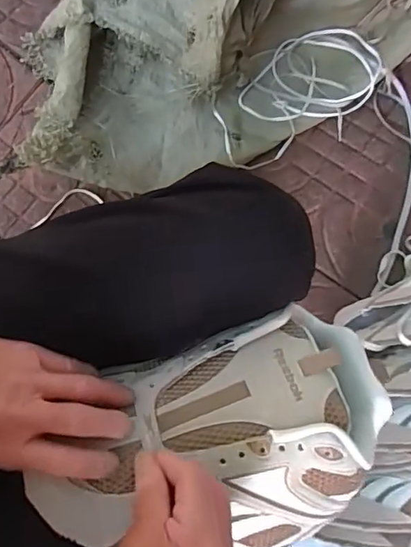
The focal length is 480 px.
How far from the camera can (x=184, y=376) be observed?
1.151ft

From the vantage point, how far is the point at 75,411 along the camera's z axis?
30.4cm

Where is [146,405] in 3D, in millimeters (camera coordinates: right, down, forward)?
(-43, 83, 342)

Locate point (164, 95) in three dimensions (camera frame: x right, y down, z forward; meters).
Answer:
(-0.070, -0.297, 0.738)

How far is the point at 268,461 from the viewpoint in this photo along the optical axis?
33.0 centimetres

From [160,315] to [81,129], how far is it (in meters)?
0.45

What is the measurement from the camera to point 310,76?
0.79 m

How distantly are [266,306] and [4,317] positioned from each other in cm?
18.0

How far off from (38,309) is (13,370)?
0.04 m

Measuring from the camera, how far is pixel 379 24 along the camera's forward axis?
31.96 inches

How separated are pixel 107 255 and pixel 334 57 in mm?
677

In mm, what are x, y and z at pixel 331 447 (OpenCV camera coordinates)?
(72, 99, 329)

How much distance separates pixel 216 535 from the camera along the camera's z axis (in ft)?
0.86

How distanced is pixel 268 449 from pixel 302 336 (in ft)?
0.26

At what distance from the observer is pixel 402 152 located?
808mm

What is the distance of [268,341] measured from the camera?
1.165 ft

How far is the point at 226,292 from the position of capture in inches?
13.31

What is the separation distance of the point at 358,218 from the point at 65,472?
0.61 m
